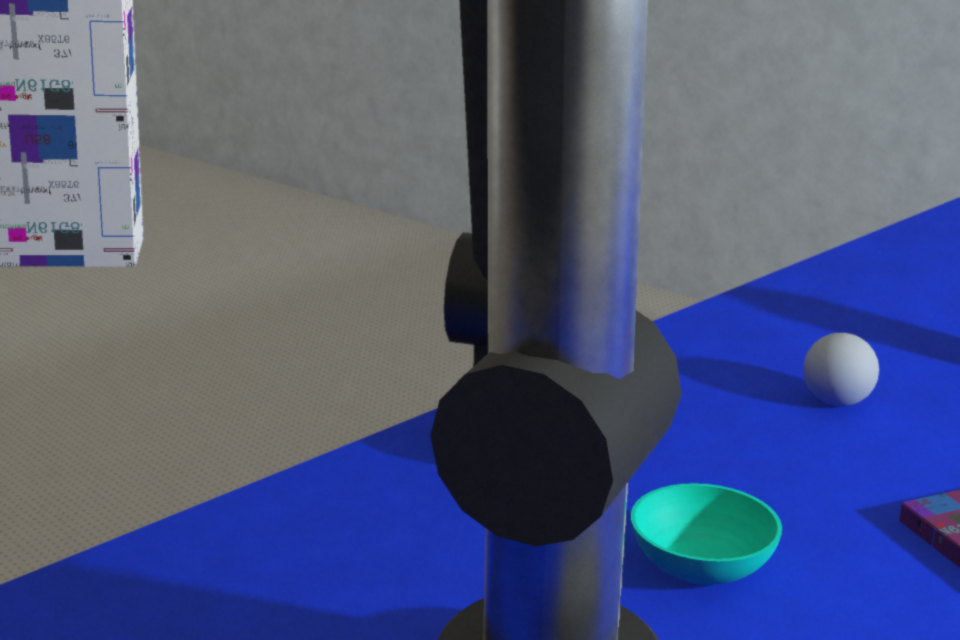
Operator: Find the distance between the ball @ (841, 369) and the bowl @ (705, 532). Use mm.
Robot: 257 millimetres
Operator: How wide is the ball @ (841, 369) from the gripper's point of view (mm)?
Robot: 63 millimetres
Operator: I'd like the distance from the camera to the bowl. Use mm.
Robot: 1071 millimetres
